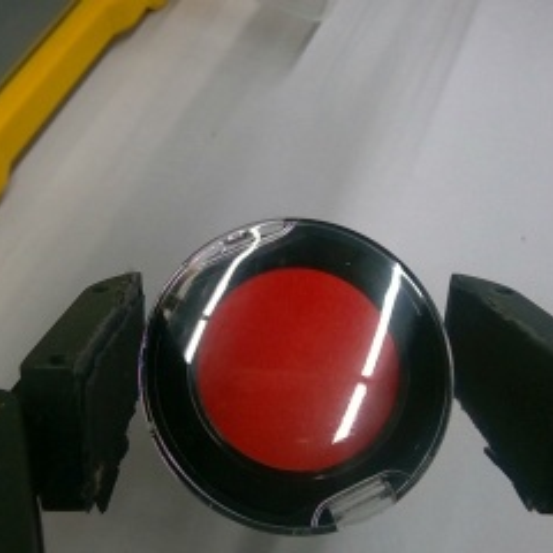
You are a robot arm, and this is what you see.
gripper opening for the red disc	3.4 centimeters.
